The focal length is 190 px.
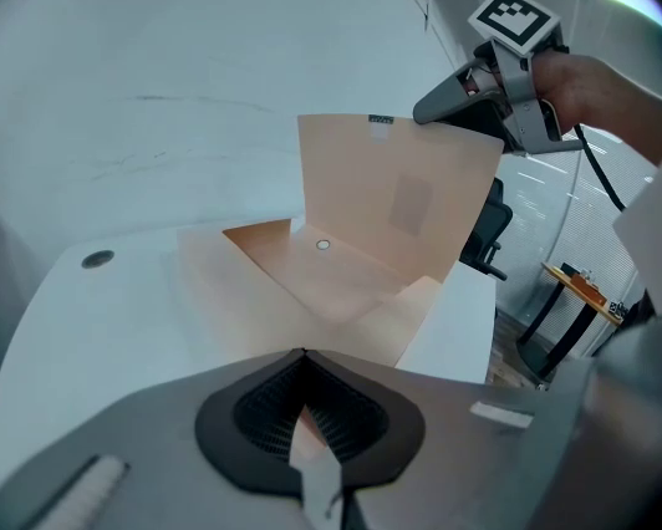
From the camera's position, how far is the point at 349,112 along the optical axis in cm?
62.0

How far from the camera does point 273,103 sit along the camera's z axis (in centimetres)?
41.7

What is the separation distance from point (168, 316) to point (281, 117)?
1.910 feet

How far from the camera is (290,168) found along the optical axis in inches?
22.10

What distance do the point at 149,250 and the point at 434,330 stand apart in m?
0.542

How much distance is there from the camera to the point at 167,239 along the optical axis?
0.318 m

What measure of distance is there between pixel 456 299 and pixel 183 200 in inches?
27.21

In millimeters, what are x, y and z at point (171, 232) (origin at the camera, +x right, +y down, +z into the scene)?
(-379, -78, 350)

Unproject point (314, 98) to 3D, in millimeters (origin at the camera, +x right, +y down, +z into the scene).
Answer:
(-40, -549, 495)

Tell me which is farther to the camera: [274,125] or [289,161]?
[289,161]

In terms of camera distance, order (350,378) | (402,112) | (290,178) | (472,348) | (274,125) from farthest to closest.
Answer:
(402,112) → (290,178) → (274,125) → (472,348) → (350,378)

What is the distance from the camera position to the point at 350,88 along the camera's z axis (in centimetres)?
56.8

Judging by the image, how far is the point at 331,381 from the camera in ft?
0.263

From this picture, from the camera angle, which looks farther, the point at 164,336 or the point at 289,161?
the point at 289,161

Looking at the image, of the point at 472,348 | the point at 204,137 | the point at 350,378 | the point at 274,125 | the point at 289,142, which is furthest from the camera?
the point at 289,142

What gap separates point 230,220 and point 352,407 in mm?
552

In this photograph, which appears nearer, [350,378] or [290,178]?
[350,378]

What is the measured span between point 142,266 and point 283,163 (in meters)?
0.481

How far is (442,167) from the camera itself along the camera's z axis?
221 millimetres

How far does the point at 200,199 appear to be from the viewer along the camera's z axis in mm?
404

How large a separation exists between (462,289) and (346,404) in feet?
1.598

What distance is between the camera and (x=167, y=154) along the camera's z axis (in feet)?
0.974

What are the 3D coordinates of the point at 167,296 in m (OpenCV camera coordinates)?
(-0.225, 0.046, 0.202)
